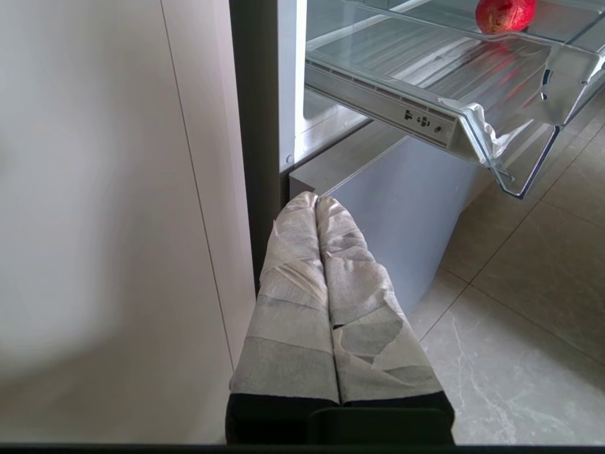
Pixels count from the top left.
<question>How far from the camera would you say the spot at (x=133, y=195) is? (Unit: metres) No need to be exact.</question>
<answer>Roughly 0.4 m</answer>
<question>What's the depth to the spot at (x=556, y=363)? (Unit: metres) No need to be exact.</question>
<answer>Roughly 1.2 m</answer>
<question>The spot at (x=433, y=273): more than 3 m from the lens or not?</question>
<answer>No</answer>
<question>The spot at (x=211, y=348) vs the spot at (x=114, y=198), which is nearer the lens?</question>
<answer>The spot at (x=114, y=198)</answer>
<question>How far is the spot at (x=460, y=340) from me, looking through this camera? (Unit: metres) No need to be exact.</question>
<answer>Roughly 1.3 m</answer>
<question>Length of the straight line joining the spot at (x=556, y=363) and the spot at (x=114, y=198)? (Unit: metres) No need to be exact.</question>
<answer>Roughly 1.3 m</answer>
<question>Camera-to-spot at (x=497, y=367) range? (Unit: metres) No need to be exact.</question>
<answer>Roughly 1.2 m</answer>
